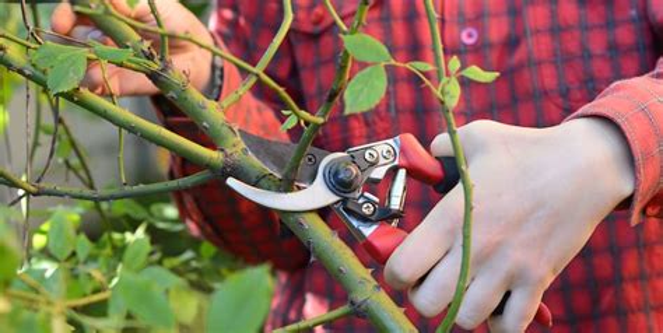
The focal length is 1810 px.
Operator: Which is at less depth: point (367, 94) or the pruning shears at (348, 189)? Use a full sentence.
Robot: Weighing point (367, 94) against the pruning shears at (348, 189) for camera distance, the nearer is point (367, 94).
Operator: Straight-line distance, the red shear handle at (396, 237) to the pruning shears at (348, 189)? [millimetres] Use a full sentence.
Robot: As the crow flies, the red shear handle at (396, 237) to the pruning shears at (348, 189) is 37 mm.
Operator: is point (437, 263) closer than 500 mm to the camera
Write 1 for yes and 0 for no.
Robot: 0
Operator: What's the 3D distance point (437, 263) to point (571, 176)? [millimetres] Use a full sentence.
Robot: Point (571, 176) lies at a distance from point (437, 263) of about 88 mm.
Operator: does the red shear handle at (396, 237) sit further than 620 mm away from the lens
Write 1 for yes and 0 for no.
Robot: 1
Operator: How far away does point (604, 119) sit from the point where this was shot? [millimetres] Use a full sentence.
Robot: Point (604, 119) is at a depth of 1017 mm.
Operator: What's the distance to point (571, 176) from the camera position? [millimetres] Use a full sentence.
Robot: In this image, the depth of point (571, 176) is roughly 979 mm.
